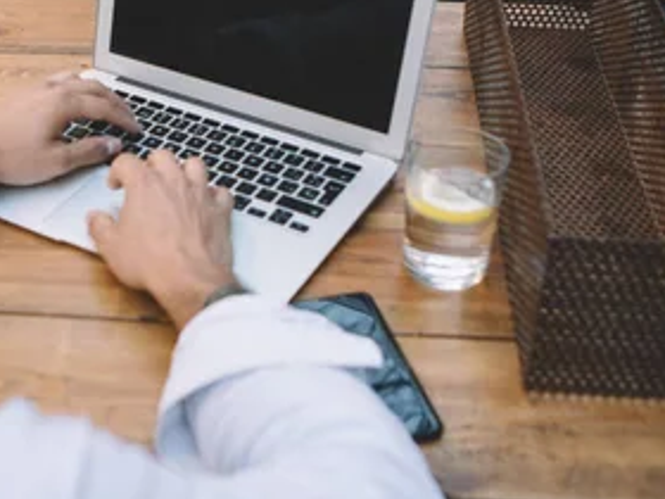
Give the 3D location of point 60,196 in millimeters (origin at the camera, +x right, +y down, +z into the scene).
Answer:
(-268, -52, 1084)

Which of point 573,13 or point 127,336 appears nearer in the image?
point 127,336

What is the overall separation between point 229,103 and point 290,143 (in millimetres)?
96

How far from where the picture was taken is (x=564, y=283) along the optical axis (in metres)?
0.85

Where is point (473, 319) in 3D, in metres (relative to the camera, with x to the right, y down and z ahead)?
(0.12, 0.06, 0.98)

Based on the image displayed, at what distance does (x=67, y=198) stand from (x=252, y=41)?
0.27 m

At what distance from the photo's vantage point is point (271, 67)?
119 centimetres

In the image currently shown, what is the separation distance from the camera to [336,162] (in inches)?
45.5

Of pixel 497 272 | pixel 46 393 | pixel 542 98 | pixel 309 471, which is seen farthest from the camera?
pixel 542 98

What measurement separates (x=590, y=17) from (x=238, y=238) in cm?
63

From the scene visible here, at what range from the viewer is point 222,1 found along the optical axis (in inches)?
47.1

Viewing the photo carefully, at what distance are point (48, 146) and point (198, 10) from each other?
9.8 inches

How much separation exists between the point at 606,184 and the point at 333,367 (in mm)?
469

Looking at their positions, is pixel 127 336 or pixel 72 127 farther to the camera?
pixel 72 127

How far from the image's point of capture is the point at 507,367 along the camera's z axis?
3.06ft

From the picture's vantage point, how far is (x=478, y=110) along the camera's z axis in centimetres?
128

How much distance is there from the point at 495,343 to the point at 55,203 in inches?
17.2

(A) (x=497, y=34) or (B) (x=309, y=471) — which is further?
(A) (x=497, y=34)

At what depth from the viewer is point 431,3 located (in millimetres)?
1099

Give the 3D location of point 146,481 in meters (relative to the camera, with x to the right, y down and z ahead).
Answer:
(-0.09, 0.11, 0.53)

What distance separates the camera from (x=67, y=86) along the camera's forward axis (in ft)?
3.77

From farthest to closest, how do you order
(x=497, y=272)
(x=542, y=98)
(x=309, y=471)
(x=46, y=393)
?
(x=542, y=98) → (x=497, y=272) → (x=46, y=393) → (x=309, y=471)

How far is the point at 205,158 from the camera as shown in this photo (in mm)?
1158
